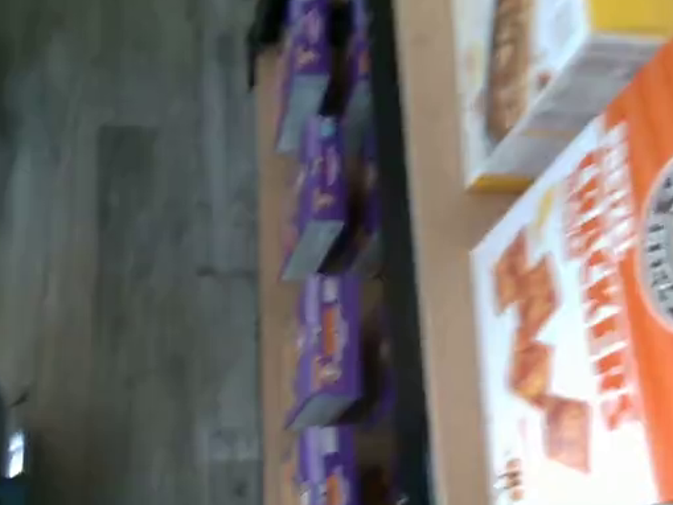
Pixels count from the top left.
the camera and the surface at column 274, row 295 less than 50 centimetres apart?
no
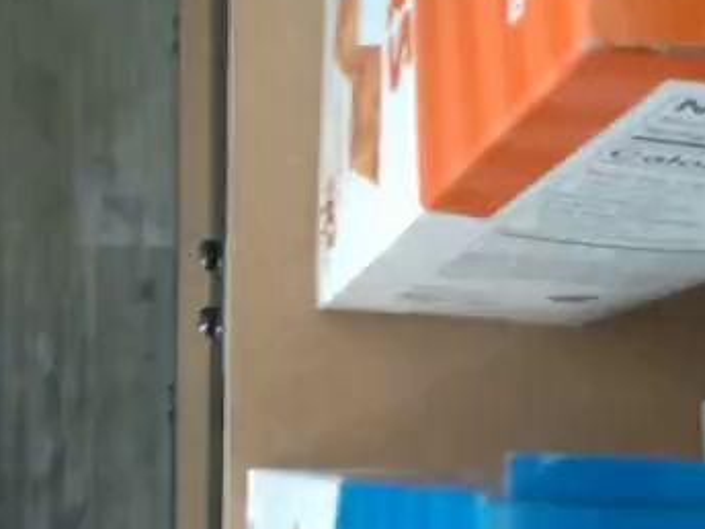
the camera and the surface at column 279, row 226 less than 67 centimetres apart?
yes
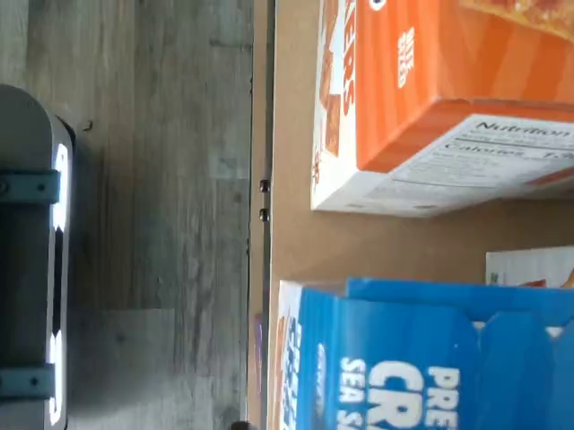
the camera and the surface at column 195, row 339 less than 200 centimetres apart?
yes
